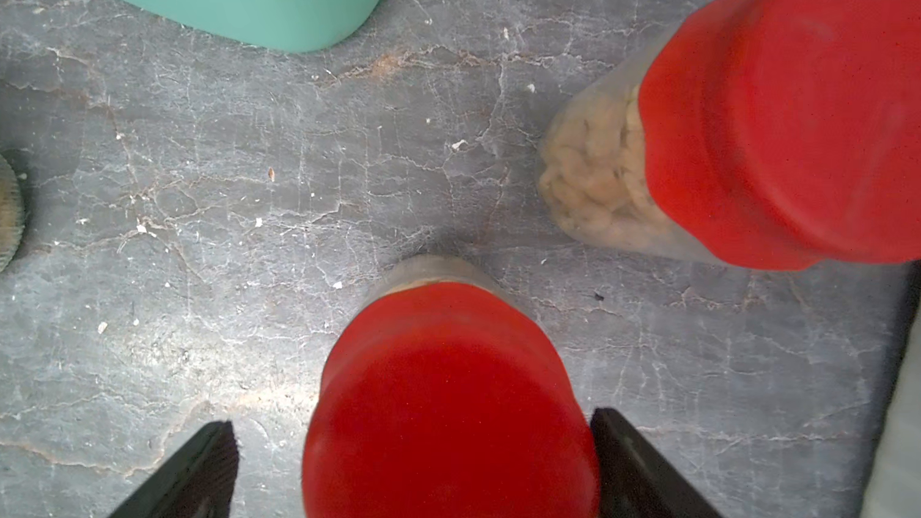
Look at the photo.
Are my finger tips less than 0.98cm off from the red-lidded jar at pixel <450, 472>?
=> No
